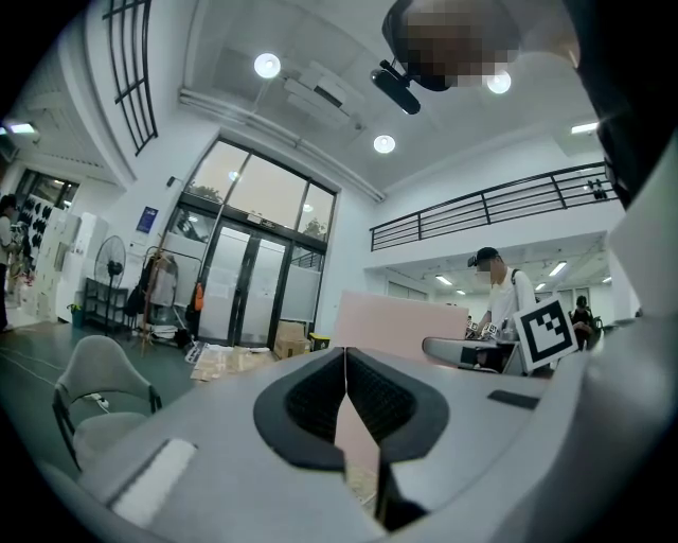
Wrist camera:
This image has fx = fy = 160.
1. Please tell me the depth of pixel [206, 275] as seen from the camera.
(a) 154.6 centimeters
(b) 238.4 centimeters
(b) 238.4 centimeters
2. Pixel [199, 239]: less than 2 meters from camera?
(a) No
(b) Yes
(a) No
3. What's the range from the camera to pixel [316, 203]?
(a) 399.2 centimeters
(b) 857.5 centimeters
(a) 399.2 centimeters
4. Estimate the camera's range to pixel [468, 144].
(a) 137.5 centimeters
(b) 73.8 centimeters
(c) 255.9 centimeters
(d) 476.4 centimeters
(c) 255.9 centimeters
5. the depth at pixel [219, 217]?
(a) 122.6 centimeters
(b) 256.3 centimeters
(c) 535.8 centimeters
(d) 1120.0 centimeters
(b) 256.3 centimeters
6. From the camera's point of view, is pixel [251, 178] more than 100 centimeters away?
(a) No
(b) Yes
(b) Yes
